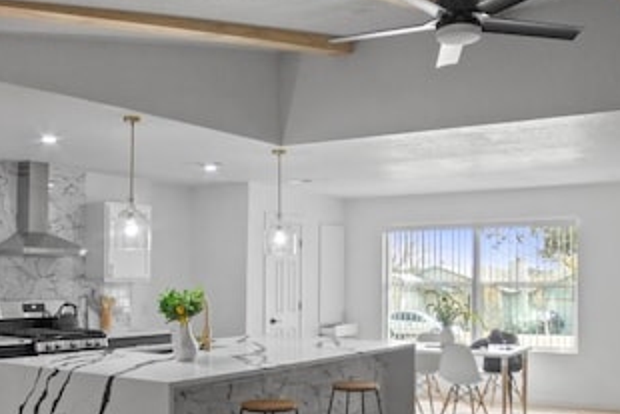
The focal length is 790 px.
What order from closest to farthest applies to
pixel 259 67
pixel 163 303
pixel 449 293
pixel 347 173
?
pixel 163 303 < pixel 259 67 < pixel 347 173 < pixel 449 293

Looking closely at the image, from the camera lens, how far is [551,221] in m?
9.16

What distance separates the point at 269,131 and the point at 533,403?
5.04 metres

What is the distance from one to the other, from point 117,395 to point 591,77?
3277mm

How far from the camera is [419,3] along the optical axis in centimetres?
337

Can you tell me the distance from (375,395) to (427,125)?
7.16 ft

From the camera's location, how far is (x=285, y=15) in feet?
15.2

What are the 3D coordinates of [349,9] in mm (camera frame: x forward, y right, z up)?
(4598, 220, 1130)

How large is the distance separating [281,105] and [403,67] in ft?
3.55

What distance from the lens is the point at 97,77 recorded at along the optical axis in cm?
482

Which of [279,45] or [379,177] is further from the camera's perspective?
[379,177]

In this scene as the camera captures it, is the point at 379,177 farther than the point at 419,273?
No

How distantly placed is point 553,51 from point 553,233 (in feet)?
15.3

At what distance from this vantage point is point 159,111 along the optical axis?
5223 millimetres

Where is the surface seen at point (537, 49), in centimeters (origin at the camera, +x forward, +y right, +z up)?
(496, 139, 96)

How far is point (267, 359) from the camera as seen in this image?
4759 mm

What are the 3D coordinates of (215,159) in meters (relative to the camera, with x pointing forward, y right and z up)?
(6.93, -0.84, 0.42)

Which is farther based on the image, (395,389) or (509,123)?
(395,389)

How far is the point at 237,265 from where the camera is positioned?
8508 mm

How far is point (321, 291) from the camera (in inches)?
392

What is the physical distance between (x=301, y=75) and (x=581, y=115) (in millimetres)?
2108

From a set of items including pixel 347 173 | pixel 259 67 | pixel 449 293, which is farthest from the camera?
pixel 449 293

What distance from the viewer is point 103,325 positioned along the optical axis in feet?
25.0
